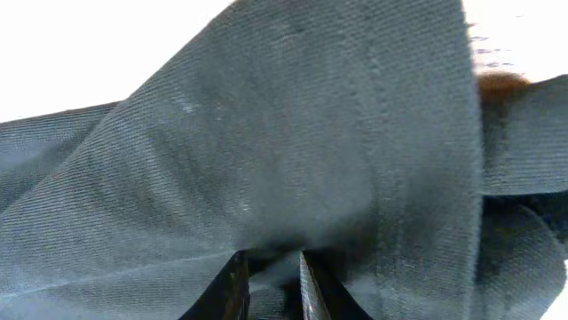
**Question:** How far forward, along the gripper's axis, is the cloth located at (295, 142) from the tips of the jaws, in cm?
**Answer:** approx. 0.6 cm

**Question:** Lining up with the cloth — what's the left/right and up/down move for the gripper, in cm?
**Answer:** right: 0.4 cm, then up: 4.1 cm

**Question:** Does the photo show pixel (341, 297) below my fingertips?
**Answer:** yes

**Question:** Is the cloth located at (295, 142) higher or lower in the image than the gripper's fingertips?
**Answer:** higher

